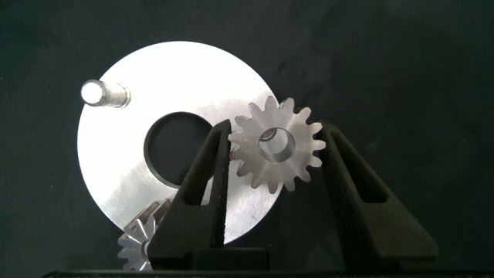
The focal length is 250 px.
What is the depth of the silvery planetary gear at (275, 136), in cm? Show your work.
True span: about 3.6 cm
Opposite edges: (271, 96), (281, 182)
Span in pixels = sqrt((281 - 271)^2 + (182 - 96)^2) = 87 px
Distance from the camera = focal length * true span / span in pixels = 250 * 3.6 / 87 = 10.3 cm
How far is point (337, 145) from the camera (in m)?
0.100
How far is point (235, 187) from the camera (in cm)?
16.5
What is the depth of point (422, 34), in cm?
15.8
